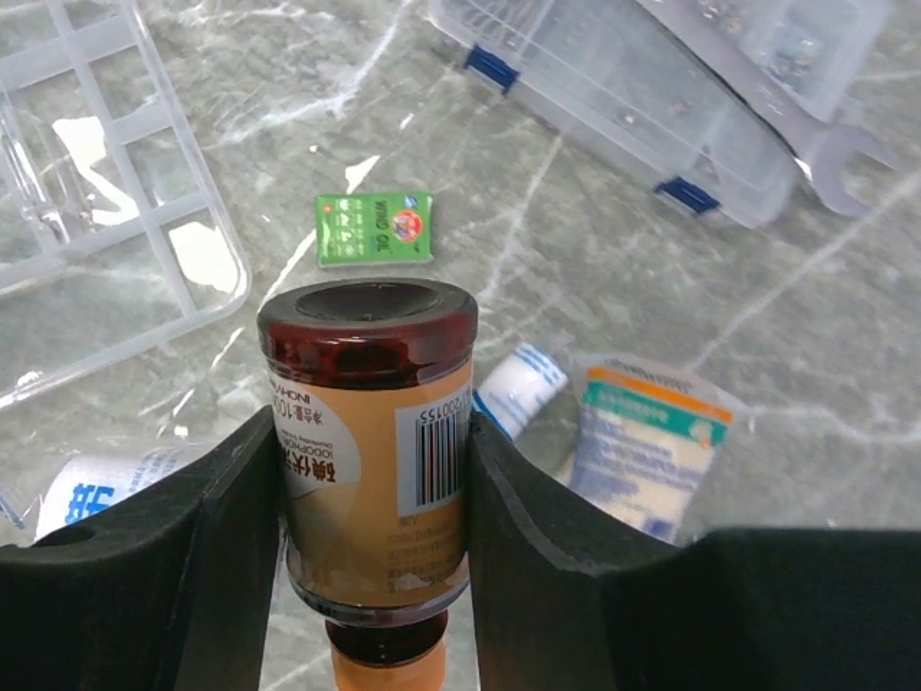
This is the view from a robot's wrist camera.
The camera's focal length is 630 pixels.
The longest visible dimension of the green box seen at (x=373, y=226) is 5.7 cm.
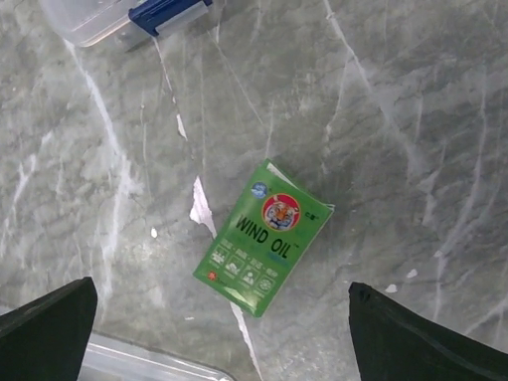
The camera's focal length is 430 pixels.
The longest visible dimension of the green packet seen at (x=278, y=218) is 5.5 cm.
